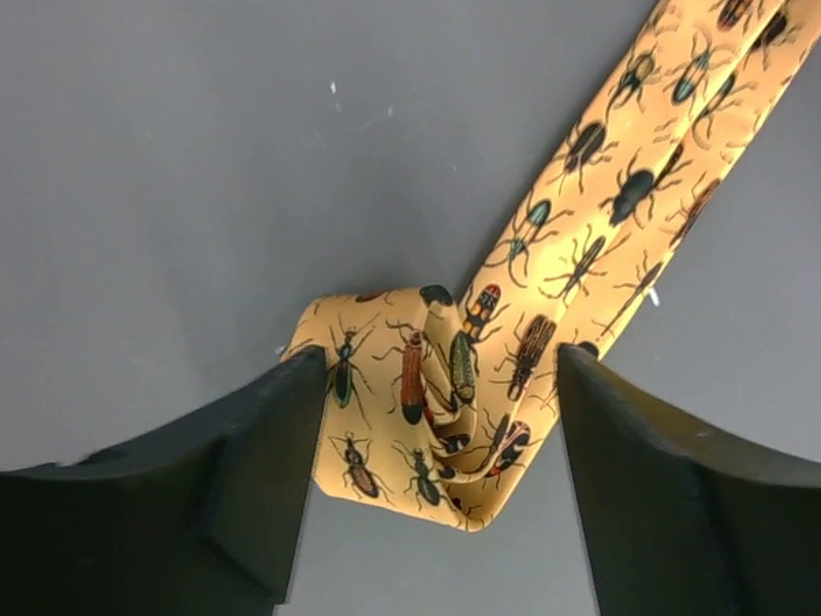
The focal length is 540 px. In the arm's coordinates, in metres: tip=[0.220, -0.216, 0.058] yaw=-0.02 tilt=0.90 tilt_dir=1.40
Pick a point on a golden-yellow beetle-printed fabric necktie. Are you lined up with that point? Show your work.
Golden-yellow beetle-printed fabric necktie: at (439, 417)
Where the gripper would land if lowered straight down: (427, 350)
Error right in the image ≈ 0.003 m
Error up in the image ≈ -0.021 m
Image right, in the arm's axes = (cos(yaw), sin(yaw)) = (cos(-0.02), sin(-0.02)) = (1.000, -0.020)
Image up, in the arm's axes = (-sin(yaw), cos(yaw)) = (0.020, 1.000)
Move = error right · image right + error up · image up = 0.003 · (1.000, -0.020) + (-0.021) · (0.020, 1.000) = (0.003, -0.021) m
Target = tip + move = (0.220, -0.216) + (0.003, -0.021) = (0.223, -0.237) m
Length of the move = √(0.003² + (-0.021)²) = 0.021 m
Lined up (within 0.02 m)? 0.021 ≥ 0.02, so no
